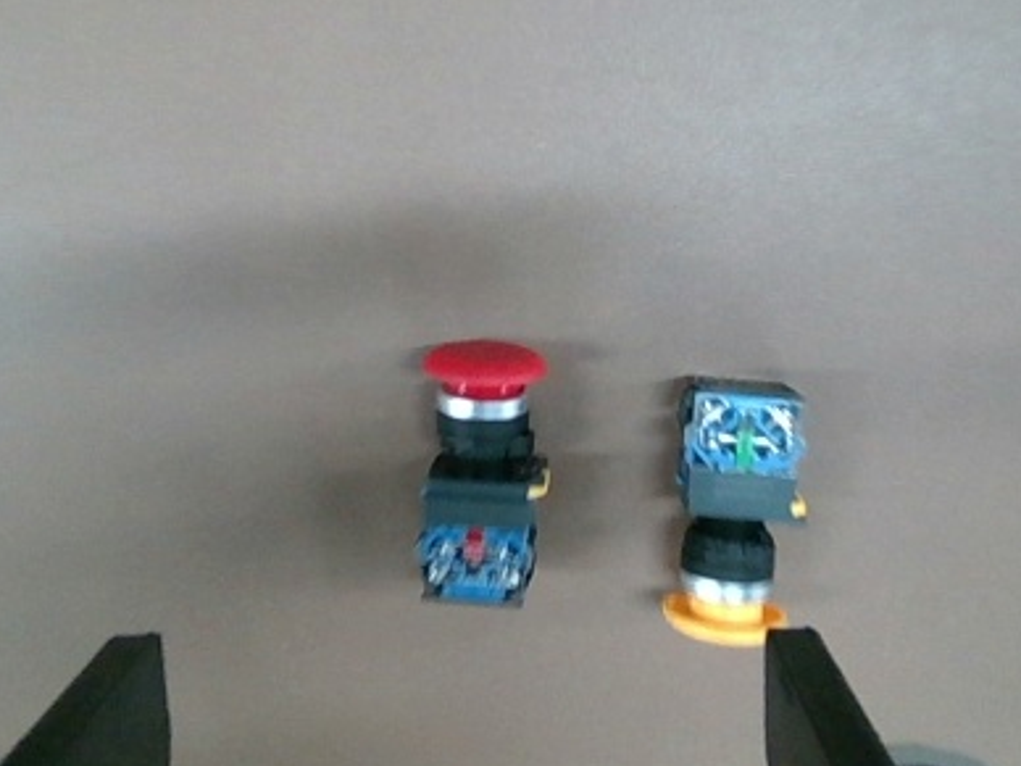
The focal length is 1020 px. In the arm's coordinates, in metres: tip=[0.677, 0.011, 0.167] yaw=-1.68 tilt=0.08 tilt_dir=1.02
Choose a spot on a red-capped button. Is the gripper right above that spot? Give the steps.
Red-capped button: at (477, 367)
Where the gripper would land: (530, 428)
Error right in the picture ~ -0.015 m
Error up in the picture ~ 0.020 m
Picture right, in the arm's axes = (cos(yaw), sin(yaw)) = (cos(-1.68), sin(-1.68)) = (-0.109, -0.994)
Picture up, in the arm's axes = (-sin(yaw), cos(yaw)) = (0.994, -0.109)
Move = error right * picture right + error up * picture up = -0.015 * (-0.109, -0.994) + 0.020 * (0.994, -0.109) = (0.022, 0.013) m
Target = tip + move = (0.677, 0.011) + (0.022, 0.013) = (0.699, 0.024) m
Distance to move = sqrt(0.022**2 + 0.013**2) = 0.026 m
Lined up (within 0.02 m)? 0.026 >= 0.02, so no
